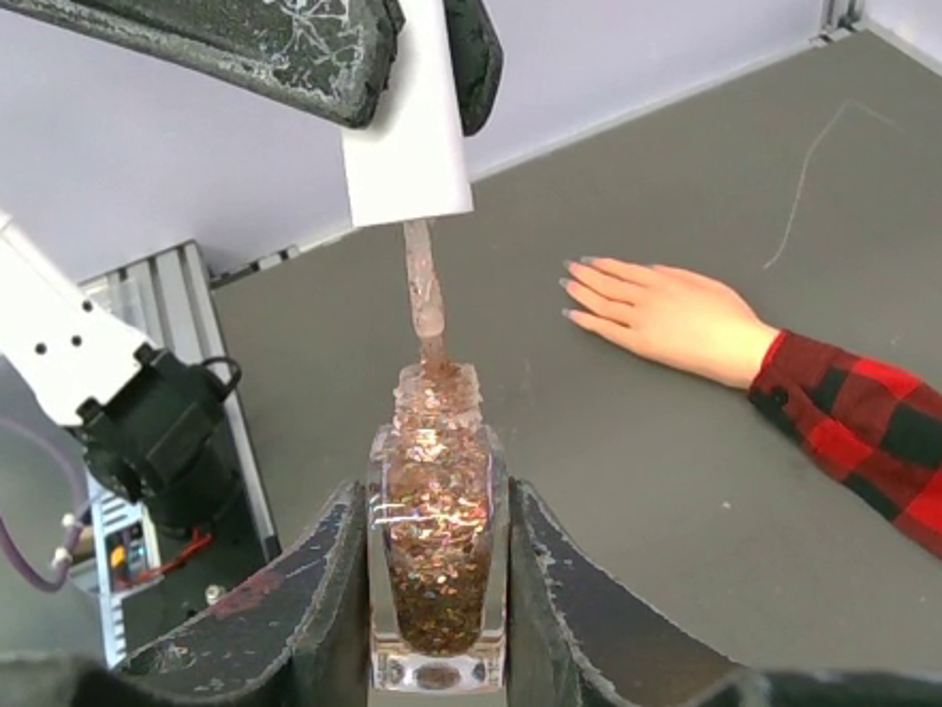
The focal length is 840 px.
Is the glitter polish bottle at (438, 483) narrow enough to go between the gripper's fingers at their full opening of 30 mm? Yes.
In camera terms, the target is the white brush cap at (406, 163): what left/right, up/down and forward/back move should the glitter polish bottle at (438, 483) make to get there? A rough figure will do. 4 mm to the left, 42 mm up and 10 mm back.
